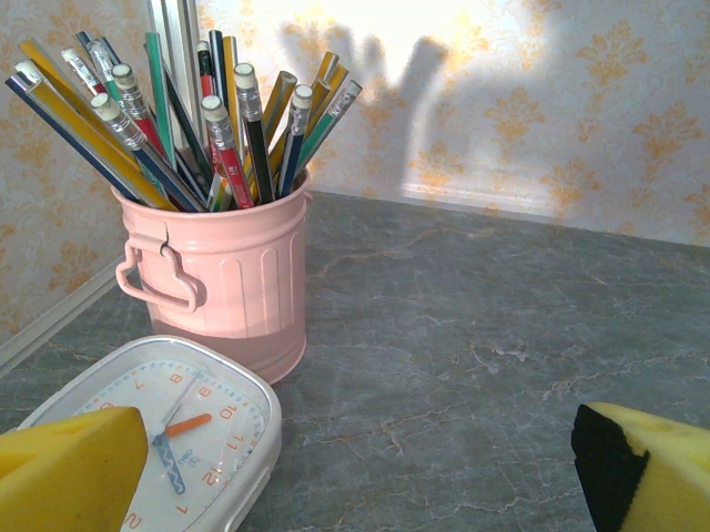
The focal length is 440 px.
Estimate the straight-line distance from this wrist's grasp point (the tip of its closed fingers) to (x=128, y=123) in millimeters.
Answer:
122

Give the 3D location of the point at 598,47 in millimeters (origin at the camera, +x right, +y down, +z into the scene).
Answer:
(227, -201, 395)

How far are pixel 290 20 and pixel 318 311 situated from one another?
1.031 ft

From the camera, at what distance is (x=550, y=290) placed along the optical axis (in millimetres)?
352

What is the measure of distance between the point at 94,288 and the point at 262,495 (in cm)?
23.7

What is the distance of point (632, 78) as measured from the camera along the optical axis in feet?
1.314

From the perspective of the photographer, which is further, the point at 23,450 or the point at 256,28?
the point at 256,28

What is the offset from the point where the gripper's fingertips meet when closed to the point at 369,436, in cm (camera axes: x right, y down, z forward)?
(0.9, 5.4, 13.5)

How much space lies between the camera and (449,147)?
1.544 ft

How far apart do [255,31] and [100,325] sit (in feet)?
1.107

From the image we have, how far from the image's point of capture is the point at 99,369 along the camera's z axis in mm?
194

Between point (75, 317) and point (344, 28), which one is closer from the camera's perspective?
point (75, 317)

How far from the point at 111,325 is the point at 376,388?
0.597 feet

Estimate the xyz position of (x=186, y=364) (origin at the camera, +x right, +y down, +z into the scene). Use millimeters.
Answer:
(-78, 47, 209)

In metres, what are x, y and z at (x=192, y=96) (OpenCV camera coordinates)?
(-0.175, -0.189, 0.482)

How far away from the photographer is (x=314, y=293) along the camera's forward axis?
33.2 cm

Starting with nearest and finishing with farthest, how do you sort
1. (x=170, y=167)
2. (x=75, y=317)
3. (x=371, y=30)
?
1. (x=170, y=167)
2. (x=75, y=317)
3. (x=371, y=30)

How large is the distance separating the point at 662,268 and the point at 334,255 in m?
0.297

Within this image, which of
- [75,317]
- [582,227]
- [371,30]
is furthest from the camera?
[582,227]

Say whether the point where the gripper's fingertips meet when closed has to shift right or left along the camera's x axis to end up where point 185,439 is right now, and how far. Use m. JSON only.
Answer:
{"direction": "left", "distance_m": 0.070}

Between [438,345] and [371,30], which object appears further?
[371,30]

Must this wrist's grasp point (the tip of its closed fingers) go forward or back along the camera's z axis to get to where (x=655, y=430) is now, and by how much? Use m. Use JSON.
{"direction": "back", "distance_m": 0.018}

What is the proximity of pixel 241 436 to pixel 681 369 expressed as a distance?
28.0 cm

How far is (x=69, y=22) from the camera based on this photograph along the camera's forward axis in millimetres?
345

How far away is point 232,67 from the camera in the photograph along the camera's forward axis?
0.241 meters

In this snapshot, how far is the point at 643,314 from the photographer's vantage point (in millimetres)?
331

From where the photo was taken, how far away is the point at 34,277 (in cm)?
34.9
